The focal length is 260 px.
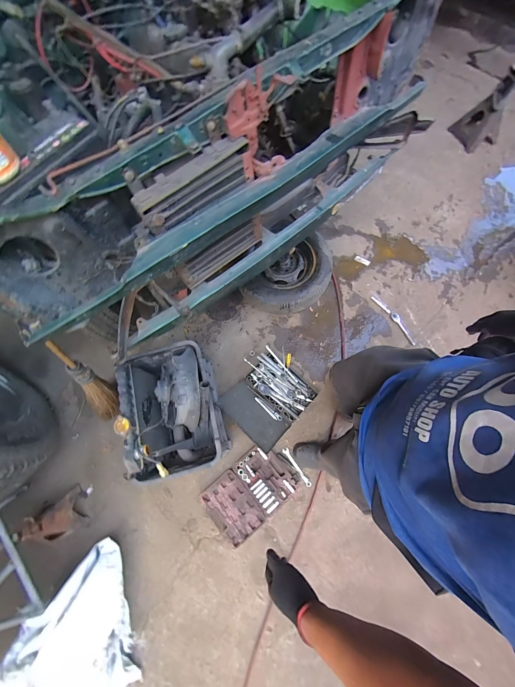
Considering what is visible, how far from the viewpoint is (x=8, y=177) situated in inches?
17.81

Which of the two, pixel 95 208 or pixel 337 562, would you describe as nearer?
pixel 95 208

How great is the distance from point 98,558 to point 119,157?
144.3 centimetres

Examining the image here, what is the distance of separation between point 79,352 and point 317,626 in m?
1.441

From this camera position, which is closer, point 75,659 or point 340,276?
point 75,659

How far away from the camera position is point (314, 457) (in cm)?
122.8

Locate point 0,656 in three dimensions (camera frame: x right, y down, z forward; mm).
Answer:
(-1111, 1351, 1116)

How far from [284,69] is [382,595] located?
1.773 m

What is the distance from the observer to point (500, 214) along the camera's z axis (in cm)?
163.2

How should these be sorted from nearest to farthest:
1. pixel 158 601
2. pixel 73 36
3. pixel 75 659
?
pixel 73 36 < pixel 75 659 < pixel 158 601

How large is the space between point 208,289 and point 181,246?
28.3 centimetres

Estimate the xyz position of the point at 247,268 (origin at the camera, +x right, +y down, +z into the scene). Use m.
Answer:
(-0.035, -0.256, 0.878)

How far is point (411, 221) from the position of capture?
167.3cm

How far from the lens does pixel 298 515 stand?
121.8cm

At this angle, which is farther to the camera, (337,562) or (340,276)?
(340,276)

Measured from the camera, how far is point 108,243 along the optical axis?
61.7 cm

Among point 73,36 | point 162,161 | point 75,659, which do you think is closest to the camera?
point 162,161

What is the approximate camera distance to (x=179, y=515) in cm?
123.5

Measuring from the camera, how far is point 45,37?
0.725 metres

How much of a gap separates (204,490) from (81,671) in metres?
0.687

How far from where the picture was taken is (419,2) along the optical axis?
674mm

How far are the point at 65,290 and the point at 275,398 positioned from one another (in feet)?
3.162

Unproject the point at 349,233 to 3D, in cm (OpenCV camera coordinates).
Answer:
(59.2, -71.2, 166.6)
